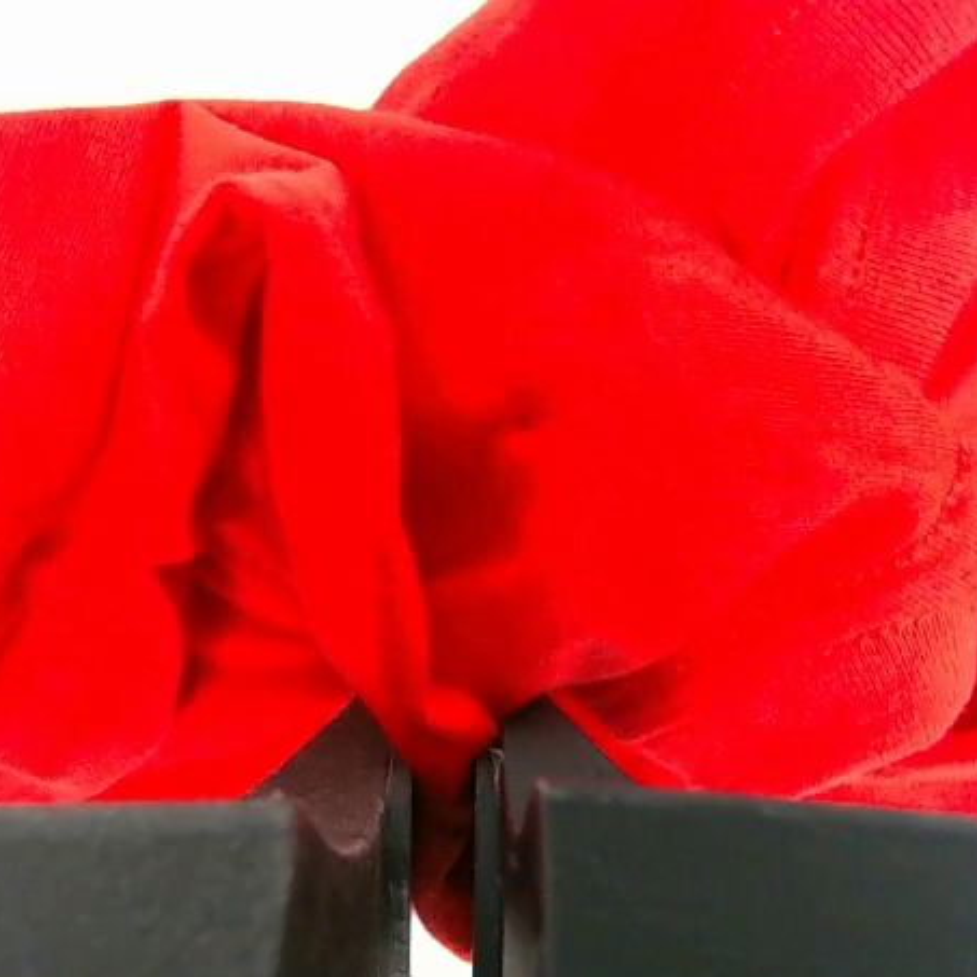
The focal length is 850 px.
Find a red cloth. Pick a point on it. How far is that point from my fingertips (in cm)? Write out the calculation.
Where the fingertips would meet: pixel (434, 656), depth ≈ 14.9 cm
Red cloth: pixel (654, 372), depth ≈ 10.2 cm
Ahead = object depth − fingertip depth = 10.2 − 14.9 = -4.7 cm
Right of the fingertips ≈ 2.7 cm
Down from the fingertips ≈ -4.1 cm
Distance = √(ahead² + right² + down²) = √((-4.7)² + 2.7² + (-4.1)²) = 6.8 cm
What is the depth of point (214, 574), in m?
0.12
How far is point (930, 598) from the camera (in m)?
0.10
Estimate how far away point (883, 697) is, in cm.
10.4
